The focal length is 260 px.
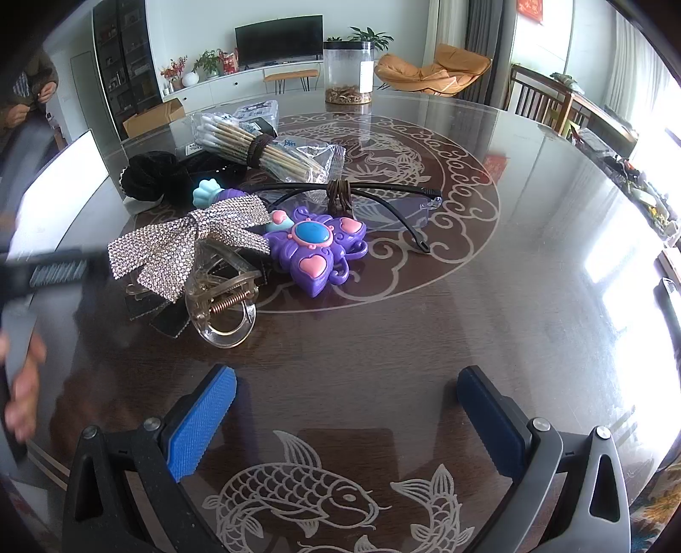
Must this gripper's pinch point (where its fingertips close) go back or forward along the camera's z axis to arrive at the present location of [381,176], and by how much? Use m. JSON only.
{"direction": "forward", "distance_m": 0.069}

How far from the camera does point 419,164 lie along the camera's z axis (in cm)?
21.4

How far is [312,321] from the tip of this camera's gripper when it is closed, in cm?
2.8

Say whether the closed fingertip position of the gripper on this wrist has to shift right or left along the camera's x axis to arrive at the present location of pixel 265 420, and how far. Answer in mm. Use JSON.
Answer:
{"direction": "left", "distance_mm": 34}

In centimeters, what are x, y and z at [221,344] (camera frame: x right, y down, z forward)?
(-6.0, 2.5, 11.5)

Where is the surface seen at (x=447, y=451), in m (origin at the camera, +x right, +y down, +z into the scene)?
(0.043, 0.066, 0.088)

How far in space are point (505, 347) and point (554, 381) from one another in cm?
3.8

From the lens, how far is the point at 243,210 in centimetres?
11.7

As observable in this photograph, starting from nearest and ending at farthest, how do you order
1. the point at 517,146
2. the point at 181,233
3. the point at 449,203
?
the point at 181,233, the point at 449,203, the point at 517,146

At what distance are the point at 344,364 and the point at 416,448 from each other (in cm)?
4.8

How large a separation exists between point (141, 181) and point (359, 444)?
23.0cm

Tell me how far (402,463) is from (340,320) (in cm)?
7.1

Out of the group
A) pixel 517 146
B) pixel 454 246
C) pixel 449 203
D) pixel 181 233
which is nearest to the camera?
pixel 181 233

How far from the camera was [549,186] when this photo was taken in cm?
21.7

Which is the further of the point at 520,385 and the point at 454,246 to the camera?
the point at 454,246

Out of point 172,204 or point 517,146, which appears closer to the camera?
point 172,204

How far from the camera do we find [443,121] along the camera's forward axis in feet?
1.005

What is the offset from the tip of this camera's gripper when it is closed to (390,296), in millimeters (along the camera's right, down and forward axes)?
(22, -34, 3)

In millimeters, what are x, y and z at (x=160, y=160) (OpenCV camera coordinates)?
(-149, -107, 154)

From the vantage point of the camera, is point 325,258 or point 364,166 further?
point 364,166

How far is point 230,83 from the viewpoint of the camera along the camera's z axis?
1.801m

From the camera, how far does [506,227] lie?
16.7cm

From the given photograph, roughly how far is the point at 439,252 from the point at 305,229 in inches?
3.15

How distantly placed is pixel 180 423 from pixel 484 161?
1.052 ft

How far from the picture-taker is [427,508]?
0.074m

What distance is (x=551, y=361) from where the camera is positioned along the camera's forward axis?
10.7cm

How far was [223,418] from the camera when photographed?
0.096 metres
